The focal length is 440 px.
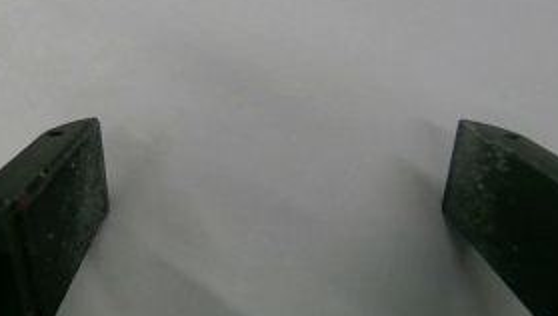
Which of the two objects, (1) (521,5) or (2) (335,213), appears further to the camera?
(1) (521,5)

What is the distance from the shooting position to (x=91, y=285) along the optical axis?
0.304 ft

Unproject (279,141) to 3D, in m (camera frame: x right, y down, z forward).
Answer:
(0.000, -0.004, 0.110)

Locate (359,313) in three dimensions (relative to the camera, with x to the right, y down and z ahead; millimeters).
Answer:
(17, 33, 96)

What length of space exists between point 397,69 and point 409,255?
0.165 ft

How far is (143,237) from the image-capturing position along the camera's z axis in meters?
0.10

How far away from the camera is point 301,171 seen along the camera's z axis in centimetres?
10.7

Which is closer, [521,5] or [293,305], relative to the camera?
[293,305]

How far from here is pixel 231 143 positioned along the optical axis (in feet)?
0.36

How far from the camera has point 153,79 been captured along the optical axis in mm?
113

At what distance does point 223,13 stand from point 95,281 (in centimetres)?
7.9

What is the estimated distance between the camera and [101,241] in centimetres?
9.6

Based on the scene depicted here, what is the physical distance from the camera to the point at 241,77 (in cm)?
11.6

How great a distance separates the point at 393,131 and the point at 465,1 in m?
0.05

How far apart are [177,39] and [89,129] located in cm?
5.0

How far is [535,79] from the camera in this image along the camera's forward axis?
12.4 centimetres

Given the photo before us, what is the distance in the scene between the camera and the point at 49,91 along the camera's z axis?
109mm

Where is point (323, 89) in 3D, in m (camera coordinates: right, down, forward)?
(0.012, -0.019, 0.117)

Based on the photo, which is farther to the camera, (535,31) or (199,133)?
(535,31)

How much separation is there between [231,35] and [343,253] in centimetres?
6.6
